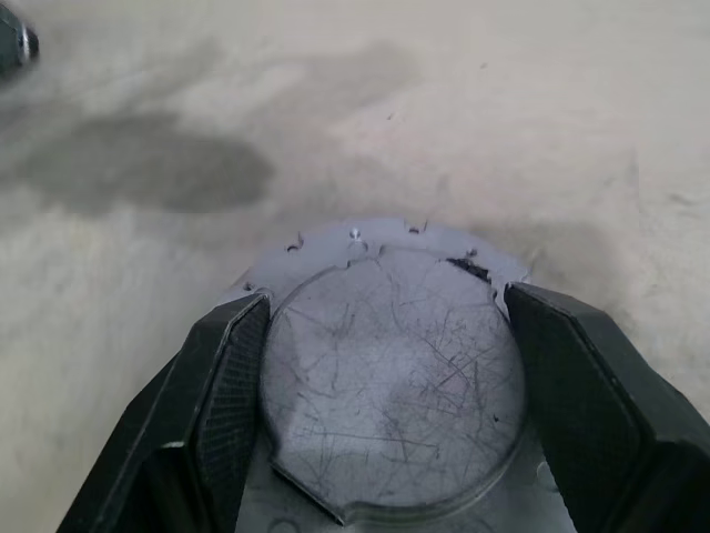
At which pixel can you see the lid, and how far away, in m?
(388,366), 0.091 m

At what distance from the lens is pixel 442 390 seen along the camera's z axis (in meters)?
0.09

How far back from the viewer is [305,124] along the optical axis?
0.17 meters

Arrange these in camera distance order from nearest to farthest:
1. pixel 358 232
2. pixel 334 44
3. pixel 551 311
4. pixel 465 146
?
pixel 551 311 → pixel 358 232 → pixel 465 146 → pixel 334 44

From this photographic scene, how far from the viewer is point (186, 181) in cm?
16.9

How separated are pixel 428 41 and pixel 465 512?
181 mm

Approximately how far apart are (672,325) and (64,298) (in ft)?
0.59

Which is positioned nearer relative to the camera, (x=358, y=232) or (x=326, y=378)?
(x=326, y=378)

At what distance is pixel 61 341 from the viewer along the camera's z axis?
0.14 meters

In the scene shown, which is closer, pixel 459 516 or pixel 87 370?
pixel 459 516

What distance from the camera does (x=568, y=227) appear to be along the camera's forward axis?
12.7cm

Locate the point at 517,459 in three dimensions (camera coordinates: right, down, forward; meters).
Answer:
(0.033, 0.038, 0.085)

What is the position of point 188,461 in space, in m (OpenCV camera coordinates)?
(-0.022, 0.027, 0.059)

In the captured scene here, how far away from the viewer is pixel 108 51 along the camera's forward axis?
0.23 m

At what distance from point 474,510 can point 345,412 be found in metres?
0.03

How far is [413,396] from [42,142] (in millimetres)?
210

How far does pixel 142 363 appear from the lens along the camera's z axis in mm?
127

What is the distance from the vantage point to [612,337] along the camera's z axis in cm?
7.1
